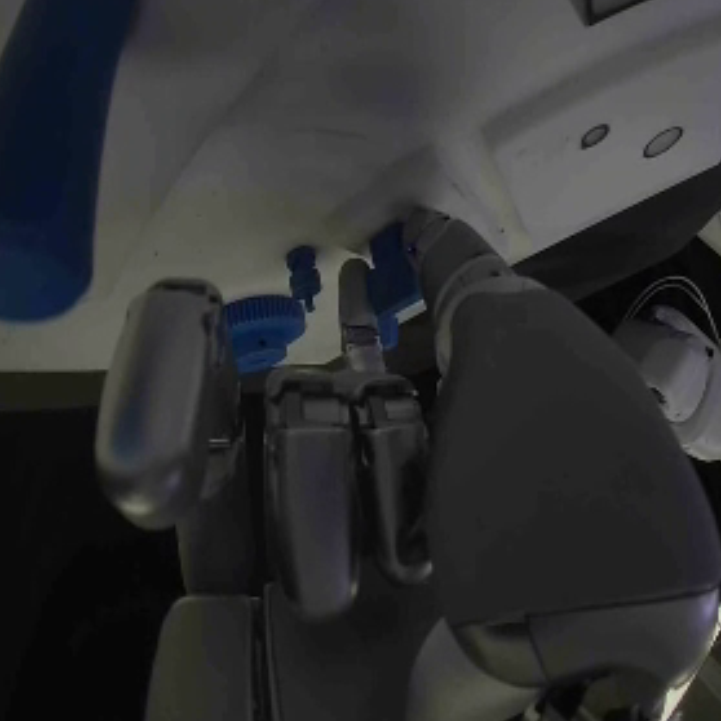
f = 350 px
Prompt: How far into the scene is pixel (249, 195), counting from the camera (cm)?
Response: about 10.9 cm

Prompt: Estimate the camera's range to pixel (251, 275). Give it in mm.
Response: about 158 mm

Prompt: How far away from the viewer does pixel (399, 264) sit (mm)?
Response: about 138 mm

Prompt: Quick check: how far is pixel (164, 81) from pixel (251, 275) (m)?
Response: about 0.108 m

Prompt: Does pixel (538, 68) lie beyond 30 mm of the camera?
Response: yes

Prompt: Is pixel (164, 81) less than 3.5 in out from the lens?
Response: yes

